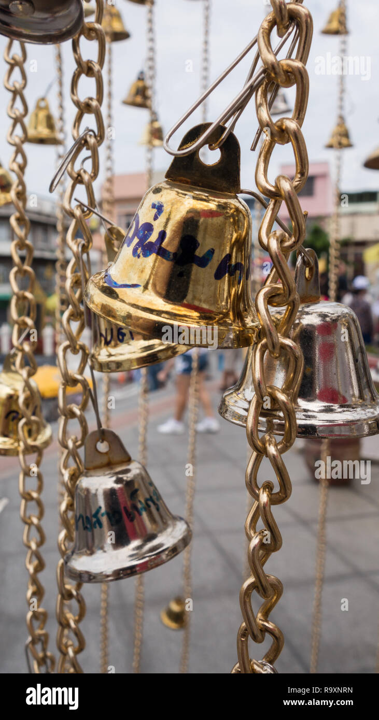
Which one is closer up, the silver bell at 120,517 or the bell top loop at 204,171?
The bell top loop.
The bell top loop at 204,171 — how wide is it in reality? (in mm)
17 mm.
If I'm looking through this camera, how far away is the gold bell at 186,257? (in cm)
20.3 cm.
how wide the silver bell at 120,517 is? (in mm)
48 mm.
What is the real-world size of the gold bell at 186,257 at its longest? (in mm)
59 mm.
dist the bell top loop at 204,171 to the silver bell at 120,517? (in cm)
11.6 cm.
